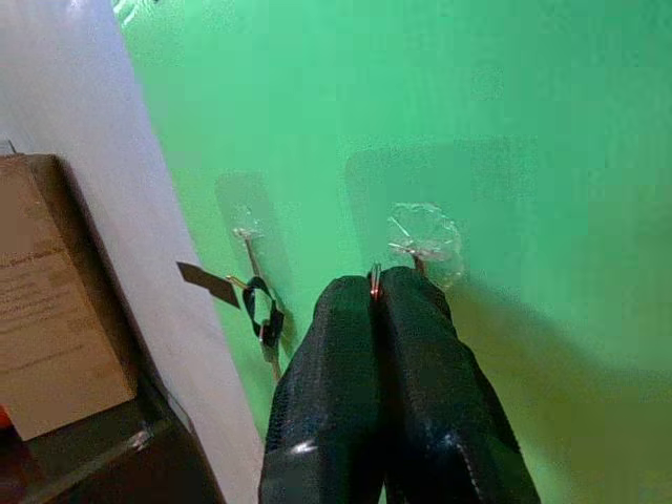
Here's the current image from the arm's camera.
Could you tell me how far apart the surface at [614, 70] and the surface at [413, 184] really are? 5.1 cm
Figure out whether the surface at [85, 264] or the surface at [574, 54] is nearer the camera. the surface at [574, 54]
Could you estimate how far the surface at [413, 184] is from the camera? 11.0 cm
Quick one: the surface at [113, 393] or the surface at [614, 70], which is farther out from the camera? the surface at [113, 393]
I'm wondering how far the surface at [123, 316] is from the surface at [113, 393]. 12.9 cm
